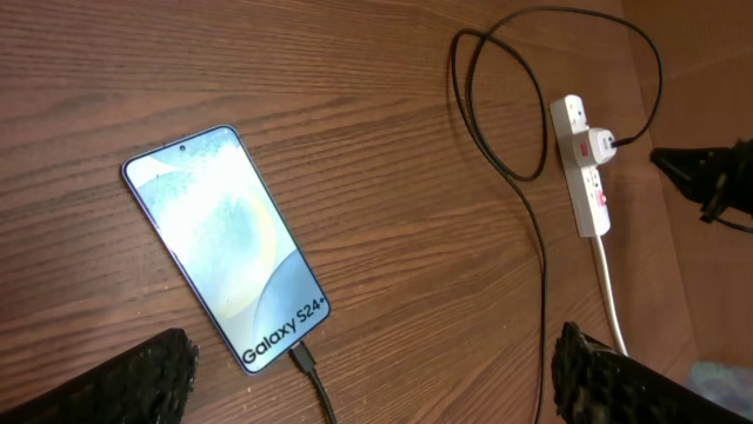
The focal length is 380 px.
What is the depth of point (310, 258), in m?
0.298
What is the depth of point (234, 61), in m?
0.282
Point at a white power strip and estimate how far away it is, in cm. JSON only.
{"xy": [584, 141], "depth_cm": 51.8}
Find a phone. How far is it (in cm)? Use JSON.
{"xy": [194, 181], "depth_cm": 24.7}
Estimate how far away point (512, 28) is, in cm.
52.5
